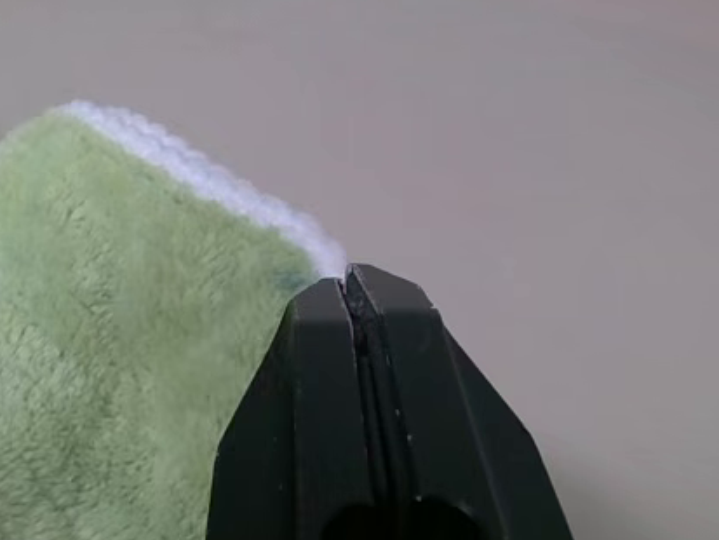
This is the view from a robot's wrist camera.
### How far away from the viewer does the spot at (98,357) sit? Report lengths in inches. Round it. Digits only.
5

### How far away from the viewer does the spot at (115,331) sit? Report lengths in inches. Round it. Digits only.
5

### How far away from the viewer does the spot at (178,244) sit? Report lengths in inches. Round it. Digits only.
5

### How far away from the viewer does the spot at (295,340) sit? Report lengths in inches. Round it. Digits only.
3

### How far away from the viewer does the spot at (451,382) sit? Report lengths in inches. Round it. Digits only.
3

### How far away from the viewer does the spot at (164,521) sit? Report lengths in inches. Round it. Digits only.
4

